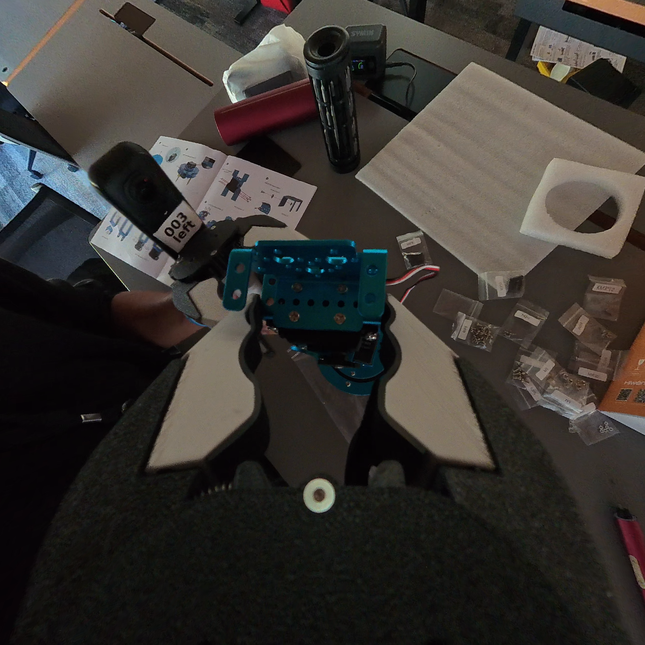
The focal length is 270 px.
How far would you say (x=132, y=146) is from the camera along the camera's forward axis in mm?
185

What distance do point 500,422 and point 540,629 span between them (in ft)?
0.13

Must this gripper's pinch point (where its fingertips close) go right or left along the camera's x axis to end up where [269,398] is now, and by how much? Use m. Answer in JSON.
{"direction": "left", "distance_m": 0.085}

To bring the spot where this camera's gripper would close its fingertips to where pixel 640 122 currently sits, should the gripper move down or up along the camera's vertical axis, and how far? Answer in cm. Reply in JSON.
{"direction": "up", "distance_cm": 27.8}

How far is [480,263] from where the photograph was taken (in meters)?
0.40

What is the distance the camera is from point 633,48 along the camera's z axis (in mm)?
778

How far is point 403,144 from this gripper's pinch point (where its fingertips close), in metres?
0.45

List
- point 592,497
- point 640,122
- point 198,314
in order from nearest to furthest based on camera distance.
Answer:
point 198,314, point 592,497, point 640,122

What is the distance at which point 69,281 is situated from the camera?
85.0 centimetres

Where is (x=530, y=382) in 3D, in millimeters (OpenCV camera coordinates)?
(277, 80, 361)

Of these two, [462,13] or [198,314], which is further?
[462,13]

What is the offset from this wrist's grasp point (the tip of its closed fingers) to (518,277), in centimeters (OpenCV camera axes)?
(28.1, -4.9, 23.4)

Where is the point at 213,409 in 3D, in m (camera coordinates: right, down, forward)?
(-0.029, 0.023, 0.073)

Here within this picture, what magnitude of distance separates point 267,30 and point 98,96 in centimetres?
162.1

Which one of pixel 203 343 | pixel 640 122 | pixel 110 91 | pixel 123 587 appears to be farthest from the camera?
pixel 110 91

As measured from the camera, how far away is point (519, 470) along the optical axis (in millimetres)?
59

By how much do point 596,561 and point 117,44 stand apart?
2.00 meters

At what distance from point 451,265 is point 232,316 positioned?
15.48 inches

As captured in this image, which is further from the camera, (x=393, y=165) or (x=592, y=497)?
(x=393, y=165)

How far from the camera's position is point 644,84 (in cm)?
137.2

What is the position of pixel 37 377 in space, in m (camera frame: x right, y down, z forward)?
(-0.259, 0.050, 0.246)

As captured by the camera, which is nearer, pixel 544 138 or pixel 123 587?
pixel 123 587

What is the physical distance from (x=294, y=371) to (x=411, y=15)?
2.00 meters

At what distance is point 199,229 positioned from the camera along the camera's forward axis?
25.6 cm

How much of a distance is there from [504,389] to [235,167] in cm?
60.0

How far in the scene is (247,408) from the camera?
0.240 feet

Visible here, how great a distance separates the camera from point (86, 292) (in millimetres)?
383
